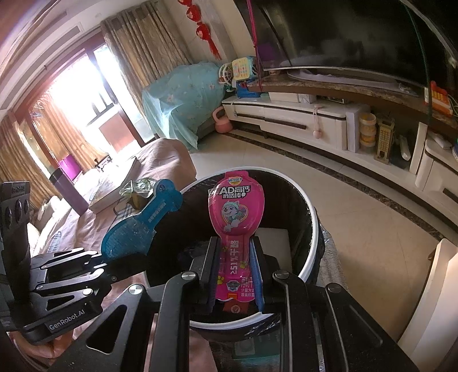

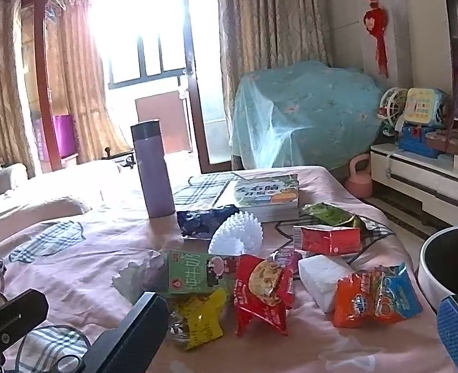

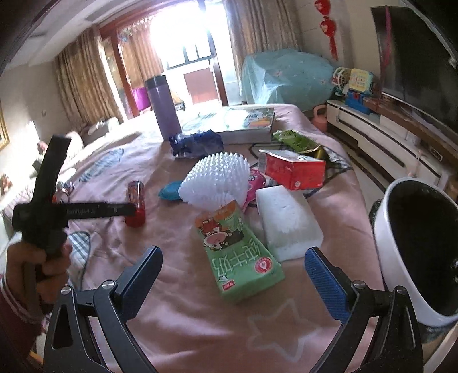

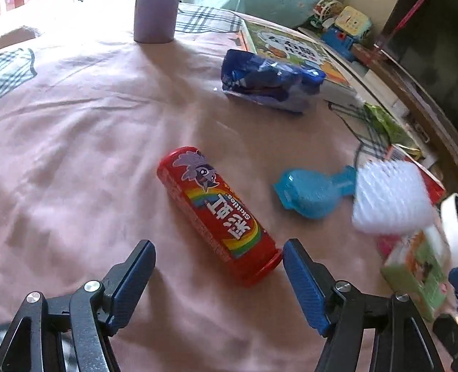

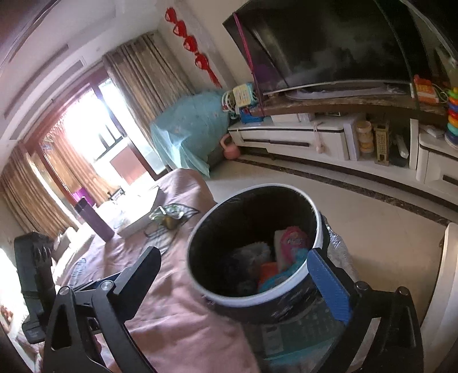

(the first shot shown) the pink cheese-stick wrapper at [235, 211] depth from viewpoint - 0.128m
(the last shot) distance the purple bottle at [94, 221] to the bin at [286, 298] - 0.678m
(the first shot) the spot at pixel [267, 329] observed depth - 0.111m
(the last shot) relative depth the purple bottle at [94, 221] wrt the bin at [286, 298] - 0.351m
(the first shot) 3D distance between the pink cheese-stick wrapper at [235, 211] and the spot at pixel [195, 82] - 1.739m
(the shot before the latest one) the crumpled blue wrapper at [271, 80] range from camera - 0.180m
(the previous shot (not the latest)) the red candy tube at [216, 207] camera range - 0.119m
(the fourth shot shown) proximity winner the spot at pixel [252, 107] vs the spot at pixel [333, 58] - The spot at pixel [252, 107]
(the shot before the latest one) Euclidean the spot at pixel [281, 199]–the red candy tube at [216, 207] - 0.055m
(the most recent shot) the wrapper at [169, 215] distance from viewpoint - 0.374m
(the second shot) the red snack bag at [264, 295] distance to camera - 0.305m
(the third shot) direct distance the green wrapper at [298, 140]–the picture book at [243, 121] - 0.160m
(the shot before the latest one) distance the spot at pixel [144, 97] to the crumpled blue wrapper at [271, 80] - 0.117m
